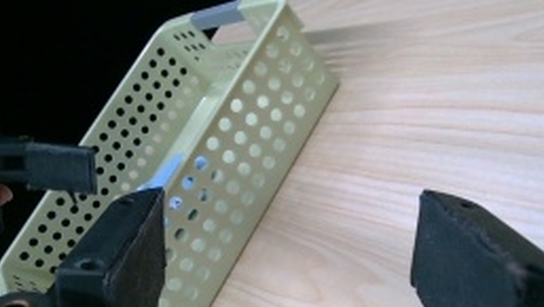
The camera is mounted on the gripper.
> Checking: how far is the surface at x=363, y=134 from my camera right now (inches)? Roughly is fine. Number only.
12
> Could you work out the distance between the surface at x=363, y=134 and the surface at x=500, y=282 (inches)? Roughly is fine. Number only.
10
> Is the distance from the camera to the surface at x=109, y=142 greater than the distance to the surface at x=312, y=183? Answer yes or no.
Yes
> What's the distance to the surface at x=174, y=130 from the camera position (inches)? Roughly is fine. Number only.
19
